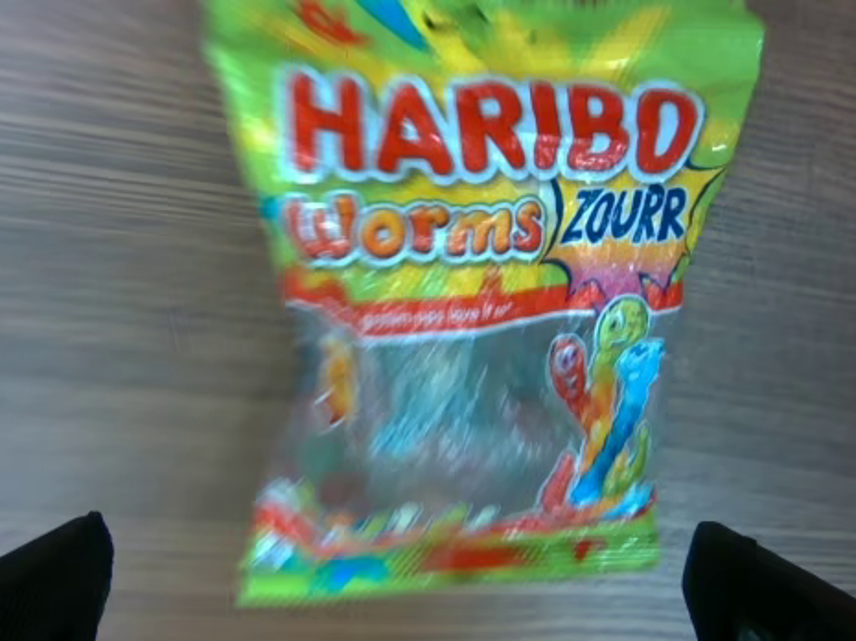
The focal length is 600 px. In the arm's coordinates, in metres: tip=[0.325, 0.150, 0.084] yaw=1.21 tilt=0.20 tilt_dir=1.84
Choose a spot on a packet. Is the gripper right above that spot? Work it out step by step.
Packet: at (486, 140)
Going straight down, the gripper lands at: (355, 380)
Offset right in the picture ≈ 0.033 m
Offset up in the picture ≈ 0.062 m
Picture right, in the arm's axes = (cos(yaw), sin(yaw)) = (cos(1.21), sin(1.21)) = (0.353, 0.936)
Picture up, in the arm's axes = (-sin(yaw), cos(yaw)) = (-0.936, 0.353)
Move = offset right * picture right + offset up * picture up = 0.033 * (0.353, 0.936) + 0.062 * (-0.936, 0.353) = (-0.046, 0.053) m
Target = tip + move = (0.325, 0.150) + (-0.046, 0.053) = (0.279, 0.203) m
Distance to move = sqrt((-0.046)^2 + 0.053^2) = 0.070 m
Lined up (within 0.02 m)? 0.070 >= 0.02, so no
